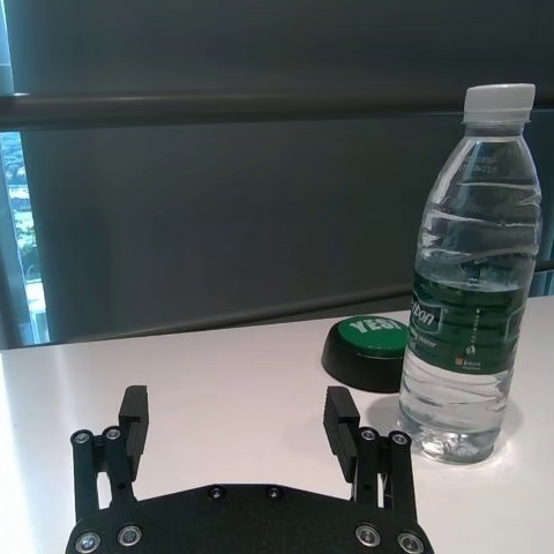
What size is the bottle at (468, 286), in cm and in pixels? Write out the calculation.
Real span ≈ 22.0 cm
Edges: (435, 457), (509, 84)
Span in pixels = √((509 - 435)² + (457 - 84)²) = 380 px
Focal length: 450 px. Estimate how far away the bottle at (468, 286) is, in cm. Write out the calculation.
Distance = focal length · real span / span in pixels = 450 · 22.0 / 380 = 26.1 cm
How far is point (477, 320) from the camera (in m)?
0.249
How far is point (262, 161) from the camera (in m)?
0.891
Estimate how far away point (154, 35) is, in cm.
76.7
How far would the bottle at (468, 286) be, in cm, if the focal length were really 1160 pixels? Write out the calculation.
Distance = focal length · real span / span in pixels = 1160 · 22.0 / 380 = 67.2 cm
